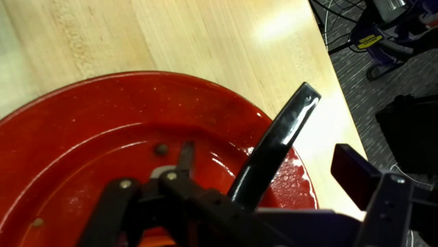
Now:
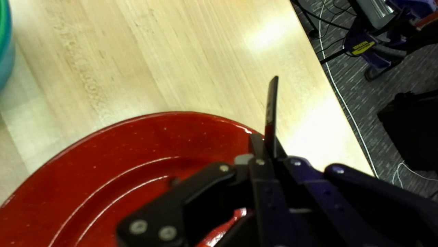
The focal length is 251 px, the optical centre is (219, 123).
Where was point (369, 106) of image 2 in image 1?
[367, 106]
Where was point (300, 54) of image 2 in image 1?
[306, 34]
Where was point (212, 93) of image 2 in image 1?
[209, 66]
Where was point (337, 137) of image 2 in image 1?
[337, 125]
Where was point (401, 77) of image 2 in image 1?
[402, 79]
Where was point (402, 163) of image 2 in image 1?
[395, 165]
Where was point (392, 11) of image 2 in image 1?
[403, 3]
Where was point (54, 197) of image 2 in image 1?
[26, 158]
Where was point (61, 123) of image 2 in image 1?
[41, 81]
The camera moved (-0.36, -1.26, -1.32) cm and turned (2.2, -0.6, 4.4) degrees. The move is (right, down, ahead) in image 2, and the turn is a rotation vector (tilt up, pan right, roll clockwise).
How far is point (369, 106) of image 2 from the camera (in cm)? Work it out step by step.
In image 1: (367, 106)
Lens distortion: small
With the camera's turn undone = (367, 106) rotated by (-2.2, 0.6, -4.4) degrees = (369, 104)
Parallax in y = 104 - 106 = -2 px, too small to triangulate
Estimated depth: about 172.2 cm
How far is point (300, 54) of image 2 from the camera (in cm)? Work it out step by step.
In image 1: (306, 34)
Lens distortion: small
With the camera's turn undone = (306, 34) rotated by (-2.2, 0.6, -4.4) degrees = (301, 38)
Parallax in y = 38 - 54 = -16 px
Pixels from centre = 38 - 123 = -85 px
Depth = (focal length * move down - pixels from centre * move ahead) / parallax = (251 * (-1.26) - (-85) * (-1.32)) / (-16) = (-316.26 - 112.2) / (-16) = -428.46 / (-16) = 26.8 cm
